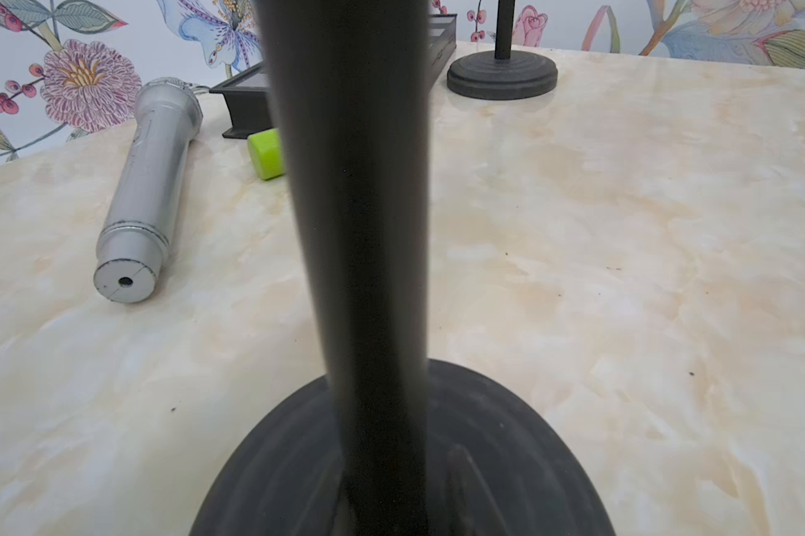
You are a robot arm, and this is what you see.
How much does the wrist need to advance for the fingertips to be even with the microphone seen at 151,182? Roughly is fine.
17 cm

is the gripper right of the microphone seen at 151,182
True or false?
true

